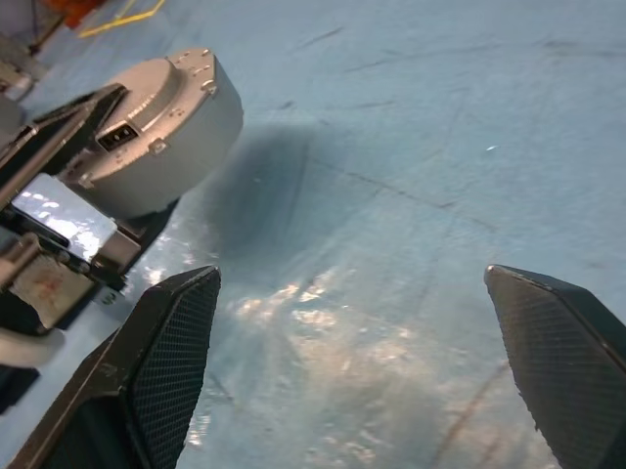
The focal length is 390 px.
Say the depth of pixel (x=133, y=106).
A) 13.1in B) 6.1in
B) 6.1in

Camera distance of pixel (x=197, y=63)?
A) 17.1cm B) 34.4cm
A) 17.1cm

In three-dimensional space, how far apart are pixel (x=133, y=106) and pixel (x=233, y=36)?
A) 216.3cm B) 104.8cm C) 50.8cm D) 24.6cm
D) 24.6cm

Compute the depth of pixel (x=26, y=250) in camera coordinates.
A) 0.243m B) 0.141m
B) 0.141m

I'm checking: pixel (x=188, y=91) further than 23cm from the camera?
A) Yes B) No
B) No

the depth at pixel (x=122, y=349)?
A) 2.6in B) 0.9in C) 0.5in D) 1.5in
A) 2.6in

